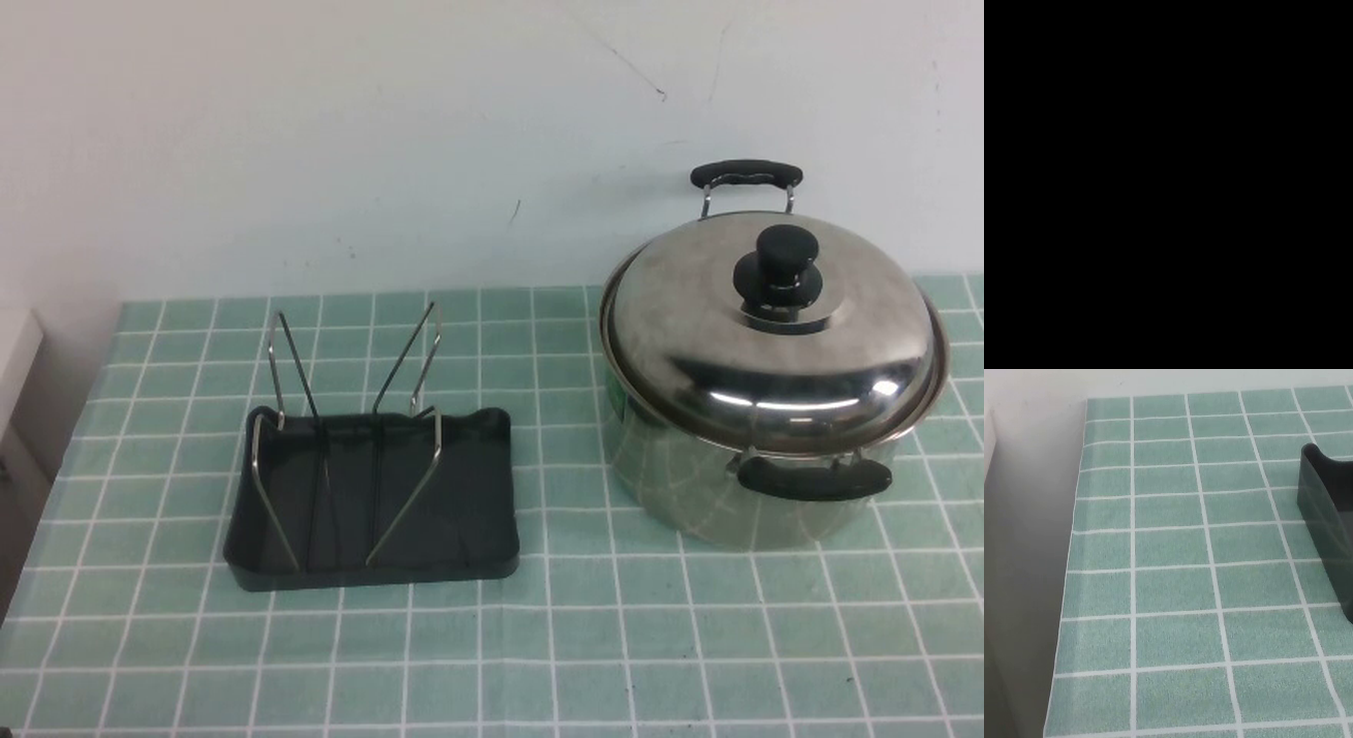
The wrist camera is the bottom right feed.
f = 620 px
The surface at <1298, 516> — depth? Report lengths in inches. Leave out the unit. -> 17.5
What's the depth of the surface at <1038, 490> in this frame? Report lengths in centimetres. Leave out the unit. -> 65.0
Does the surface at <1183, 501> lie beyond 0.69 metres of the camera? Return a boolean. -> false
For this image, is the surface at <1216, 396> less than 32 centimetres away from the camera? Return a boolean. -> false
